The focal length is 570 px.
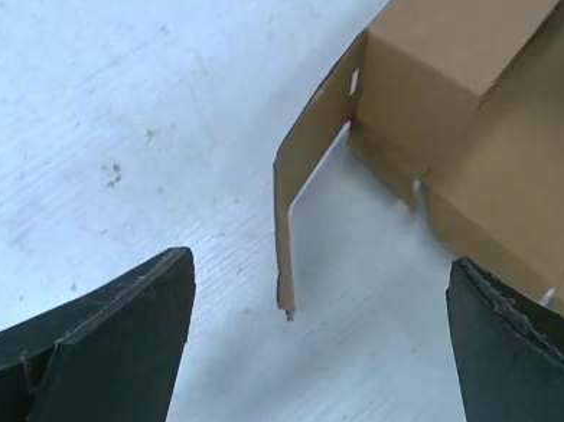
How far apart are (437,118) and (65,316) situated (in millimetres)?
145

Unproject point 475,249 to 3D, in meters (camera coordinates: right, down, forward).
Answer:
(0.099, 0.020, 0.282)

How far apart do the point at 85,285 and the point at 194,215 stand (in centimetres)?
5.9

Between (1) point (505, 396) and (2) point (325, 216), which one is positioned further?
(2) point (325, 216)

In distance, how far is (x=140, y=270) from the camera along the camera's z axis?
13.1 centimetres

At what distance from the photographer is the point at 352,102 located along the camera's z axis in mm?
228

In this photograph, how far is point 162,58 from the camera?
0.297m

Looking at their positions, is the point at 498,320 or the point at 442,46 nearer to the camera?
the point at 498,320

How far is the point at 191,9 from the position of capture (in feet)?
0.995

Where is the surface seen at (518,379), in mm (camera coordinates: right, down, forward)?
(37, 27, 86)

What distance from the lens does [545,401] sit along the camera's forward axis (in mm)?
75

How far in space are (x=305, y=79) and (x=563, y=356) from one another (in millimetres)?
241

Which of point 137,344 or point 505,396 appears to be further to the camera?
point 137,344

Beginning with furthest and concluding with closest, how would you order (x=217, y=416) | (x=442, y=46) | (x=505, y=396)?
(x=217, y=416)
(x=442, y=46)
(x=505, y=396)

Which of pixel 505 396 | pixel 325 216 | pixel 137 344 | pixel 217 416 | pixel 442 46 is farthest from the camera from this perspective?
pixel 325 216

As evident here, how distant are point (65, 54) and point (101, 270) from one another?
0.111m

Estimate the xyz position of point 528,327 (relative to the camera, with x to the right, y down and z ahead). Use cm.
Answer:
(4.1, 1.9, 9.1)

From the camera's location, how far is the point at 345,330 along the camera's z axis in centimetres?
27.4

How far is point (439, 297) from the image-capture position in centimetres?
28.0

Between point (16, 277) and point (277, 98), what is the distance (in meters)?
0.150

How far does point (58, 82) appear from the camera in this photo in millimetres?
291

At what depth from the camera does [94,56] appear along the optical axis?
0.967 ft

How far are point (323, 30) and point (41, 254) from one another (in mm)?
181
